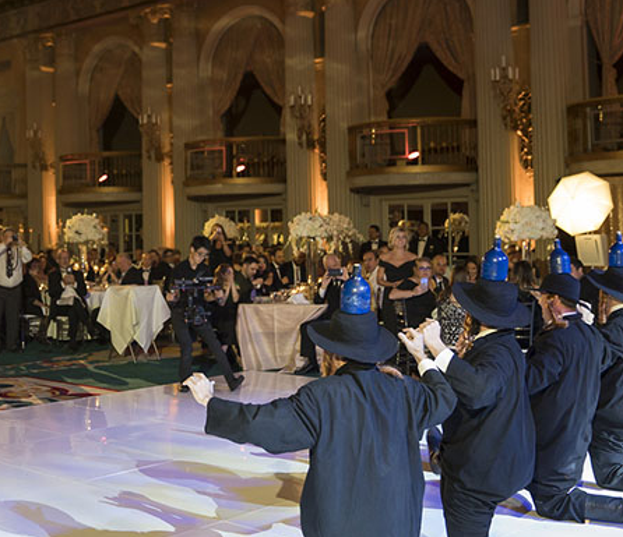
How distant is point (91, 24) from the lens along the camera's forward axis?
2125 cm

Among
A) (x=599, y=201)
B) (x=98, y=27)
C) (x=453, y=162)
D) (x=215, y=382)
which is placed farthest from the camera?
(x=98, y=27)

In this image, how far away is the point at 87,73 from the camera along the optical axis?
70.9 ft

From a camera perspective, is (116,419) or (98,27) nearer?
(116,419)

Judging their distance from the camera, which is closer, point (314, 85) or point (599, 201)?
point (599, 201)

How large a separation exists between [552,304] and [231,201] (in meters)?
14.8

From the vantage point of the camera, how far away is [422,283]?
9677 millimetres

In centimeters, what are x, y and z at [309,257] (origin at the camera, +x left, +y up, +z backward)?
(3, 17, -1499)

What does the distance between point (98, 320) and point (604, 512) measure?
8.51 meters

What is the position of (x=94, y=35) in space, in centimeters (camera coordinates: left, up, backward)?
(459, 493, -2142)

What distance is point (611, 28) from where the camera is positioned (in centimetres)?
1515

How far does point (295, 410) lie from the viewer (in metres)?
3.53

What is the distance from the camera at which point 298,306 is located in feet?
34.7

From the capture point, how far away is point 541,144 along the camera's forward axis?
593 inches

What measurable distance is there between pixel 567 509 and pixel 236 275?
22.1ft

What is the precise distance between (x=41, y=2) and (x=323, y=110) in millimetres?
8200

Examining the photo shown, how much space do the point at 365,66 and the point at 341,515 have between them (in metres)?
14.5

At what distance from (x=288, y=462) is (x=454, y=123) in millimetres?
10689

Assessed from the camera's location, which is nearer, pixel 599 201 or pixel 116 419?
pixel 116 419

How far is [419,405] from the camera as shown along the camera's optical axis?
3.74m

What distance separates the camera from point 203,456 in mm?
6744

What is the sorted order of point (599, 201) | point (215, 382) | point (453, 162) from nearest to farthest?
point (215, 382) → point (599, 201) → point (453, 162)

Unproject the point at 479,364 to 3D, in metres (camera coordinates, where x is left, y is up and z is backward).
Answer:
(-0.66, -0.38, -4.18)
